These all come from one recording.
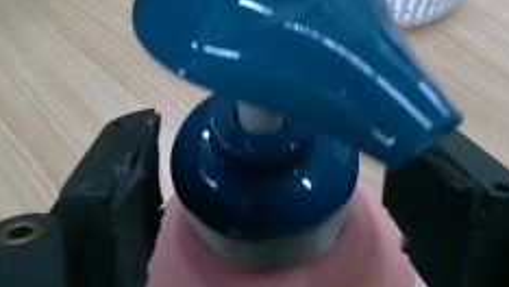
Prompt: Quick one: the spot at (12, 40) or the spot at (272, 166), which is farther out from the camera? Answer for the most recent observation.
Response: the spot at (12, 40)

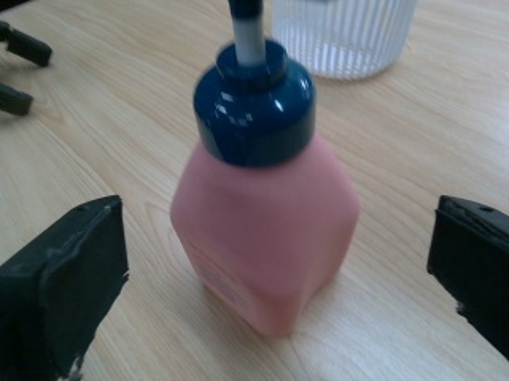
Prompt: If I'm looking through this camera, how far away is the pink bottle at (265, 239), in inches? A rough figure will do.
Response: 5 inches

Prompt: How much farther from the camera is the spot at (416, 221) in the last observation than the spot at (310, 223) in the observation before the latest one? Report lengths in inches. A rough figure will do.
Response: 5 inches

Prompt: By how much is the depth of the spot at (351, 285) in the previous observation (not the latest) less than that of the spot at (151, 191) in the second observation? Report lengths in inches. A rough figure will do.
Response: 6 inches

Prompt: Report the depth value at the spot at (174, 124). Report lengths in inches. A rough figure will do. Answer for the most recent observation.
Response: 12 inches

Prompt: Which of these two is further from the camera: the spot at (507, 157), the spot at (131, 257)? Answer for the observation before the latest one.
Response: the spot at (507, 157)

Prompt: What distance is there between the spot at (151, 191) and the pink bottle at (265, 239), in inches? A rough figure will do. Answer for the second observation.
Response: 6 inches

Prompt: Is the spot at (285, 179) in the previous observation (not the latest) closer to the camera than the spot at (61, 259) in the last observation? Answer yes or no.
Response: no

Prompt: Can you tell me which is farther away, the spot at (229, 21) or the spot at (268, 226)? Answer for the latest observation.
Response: the spot at (229, 21)

